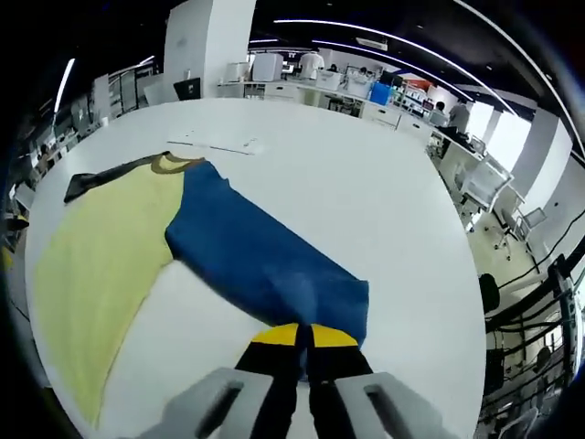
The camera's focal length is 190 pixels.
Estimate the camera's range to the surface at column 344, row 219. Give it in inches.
9.8in
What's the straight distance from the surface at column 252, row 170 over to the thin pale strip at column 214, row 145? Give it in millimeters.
150mm
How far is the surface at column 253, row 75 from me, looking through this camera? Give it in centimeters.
162.1cm
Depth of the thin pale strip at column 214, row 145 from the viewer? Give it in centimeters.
35.8cm
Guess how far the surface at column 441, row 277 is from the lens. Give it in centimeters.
20.4cm
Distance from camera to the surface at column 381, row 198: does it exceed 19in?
no
